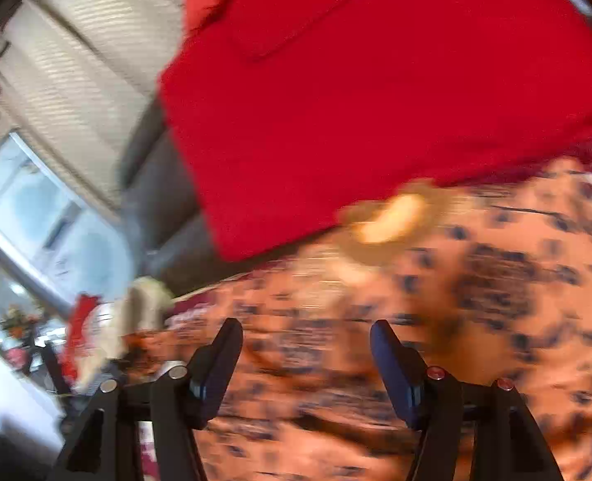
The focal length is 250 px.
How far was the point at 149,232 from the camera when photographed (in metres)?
0.731

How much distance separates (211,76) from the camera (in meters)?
0.404

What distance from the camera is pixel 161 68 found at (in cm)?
59.9

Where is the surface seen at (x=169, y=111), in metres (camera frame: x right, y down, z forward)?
(-0.287, -0.296, 0.474)

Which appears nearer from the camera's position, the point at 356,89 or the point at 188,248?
the point at 356,89

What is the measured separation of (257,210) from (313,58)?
268 millimetres

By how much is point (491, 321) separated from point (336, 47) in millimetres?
379

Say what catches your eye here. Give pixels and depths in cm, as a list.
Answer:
- blouse (443, 315): 16.0 cm

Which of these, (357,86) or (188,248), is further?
(188,248)

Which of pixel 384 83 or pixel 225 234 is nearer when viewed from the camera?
pixel 384 83

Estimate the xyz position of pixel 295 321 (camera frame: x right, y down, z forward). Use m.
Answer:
(-0.001, 0.086, 0.263)

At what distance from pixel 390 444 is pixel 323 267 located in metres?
0.198

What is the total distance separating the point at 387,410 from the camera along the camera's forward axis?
14.2cm

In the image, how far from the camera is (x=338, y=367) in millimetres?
194

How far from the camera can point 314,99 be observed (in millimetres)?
335

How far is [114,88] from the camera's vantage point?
62.6 cm

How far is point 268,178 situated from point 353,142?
0.150 metres

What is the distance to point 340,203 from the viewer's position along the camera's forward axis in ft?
1.185
